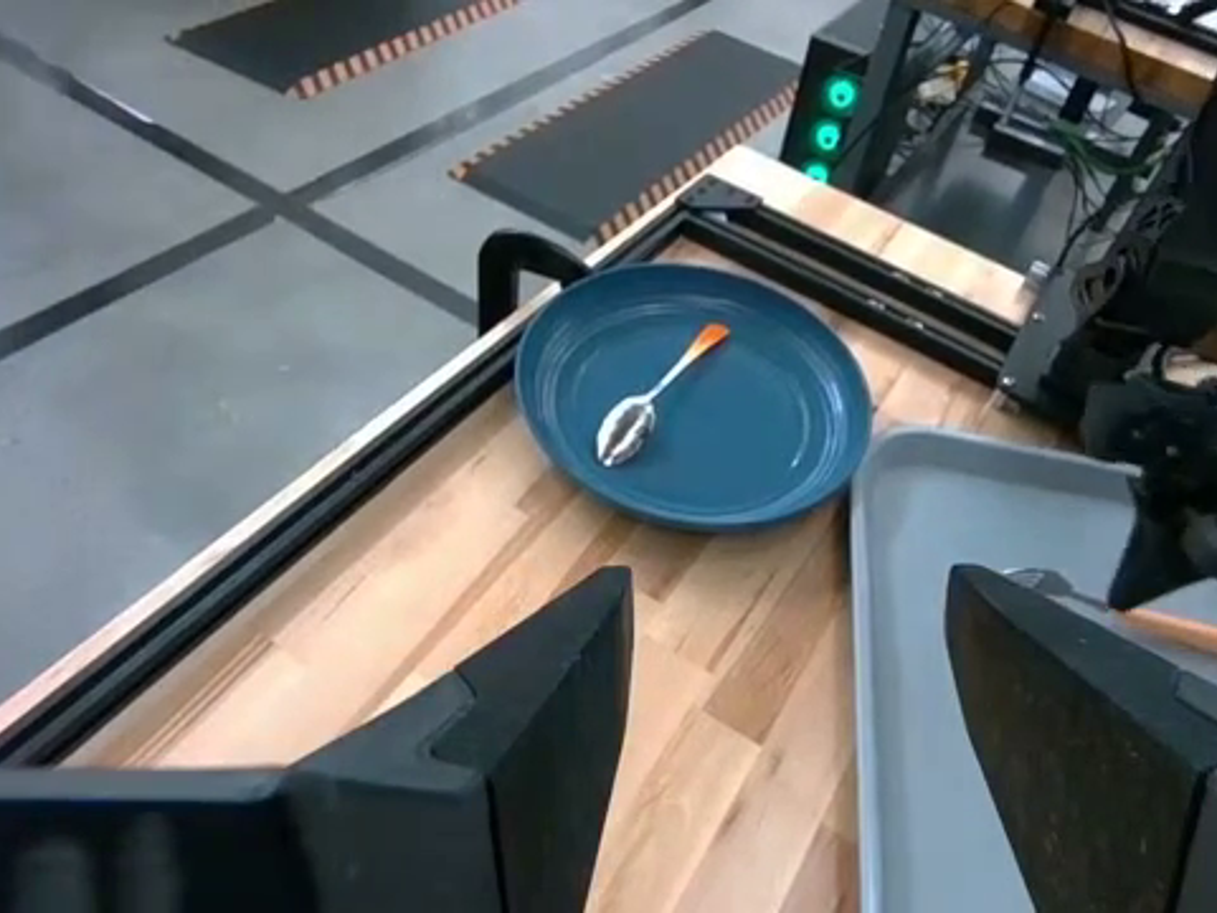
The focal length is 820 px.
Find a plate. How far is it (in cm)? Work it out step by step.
Location: (756, 445)
Edge pixels: (518, 363), (869, 433)
Size in the image = √((869 − 518)² + (433 − 363)²) = 358 px
Actual size ≈ 24.7 cm
Distance = focal length × actual size / size in the image = 820 × 24.7 / 358 = 56.6 cm
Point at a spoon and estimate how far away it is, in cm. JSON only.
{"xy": [627, 427], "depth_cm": 57.0}
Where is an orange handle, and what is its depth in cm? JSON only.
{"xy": [1208, 637], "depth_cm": 53.8}
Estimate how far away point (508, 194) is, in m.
2.28
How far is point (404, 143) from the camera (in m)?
2.35
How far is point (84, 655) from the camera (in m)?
0.40
